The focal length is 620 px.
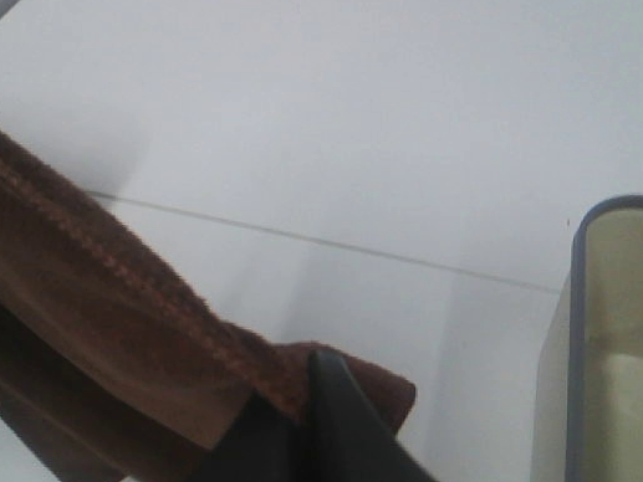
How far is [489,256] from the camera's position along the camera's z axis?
686mm

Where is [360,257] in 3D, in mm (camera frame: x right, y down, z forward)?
(43, 19, 694)

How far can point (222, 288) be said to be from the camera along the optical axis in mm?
679

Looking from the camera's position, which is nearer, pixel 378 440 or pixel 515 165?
pixel 378 440

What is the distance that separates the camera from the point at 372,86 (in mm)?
852

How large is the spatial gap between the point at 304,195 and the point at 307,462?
650mm

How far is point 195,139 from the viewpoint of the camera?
81.2 centimetres

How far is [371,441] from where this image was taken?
8.6 cm

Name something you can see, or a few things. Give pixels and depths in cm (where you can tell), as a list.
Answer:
- beige bin (637,385): 59.1 cm
- towel (91,336)

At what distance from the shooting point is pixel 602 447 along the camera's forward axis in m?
0.56

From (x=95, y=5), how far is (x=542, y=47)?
691 mm

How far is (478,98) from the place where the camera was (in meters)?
0.83

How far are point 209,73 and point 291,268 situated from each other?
0.36m

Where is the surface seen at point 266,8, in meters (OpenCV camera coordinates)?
(-0.086, -0.364, 0.971)

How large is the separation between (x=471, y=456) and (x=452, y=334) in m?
0.12

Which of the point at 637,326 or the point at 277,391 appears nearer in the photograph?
the point at 277,391

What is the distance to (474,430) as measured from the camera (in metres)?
0.57

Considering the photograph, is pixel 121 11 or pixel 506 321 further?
pixel 121 11
